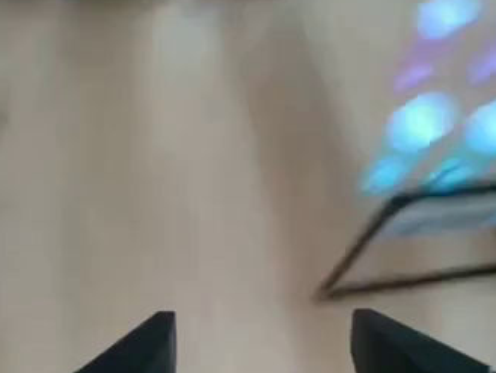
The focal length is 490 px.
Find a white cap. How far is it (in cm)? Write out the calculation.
Location: (424, 120)
Edge pixels: (408, 103), (434, 140)
Size in the image = sqrt((434 - 408)^2 + (140 - 103)^2) = 45 px
True size: about 2.6 cm
Distance = focal length * true size / size in the image = 490 * 2.6 / 45 = 28.3 cm
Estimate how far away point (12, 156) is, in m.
0.478
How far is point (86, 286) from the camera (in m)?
0.433
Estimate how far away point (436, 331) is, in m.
0.441
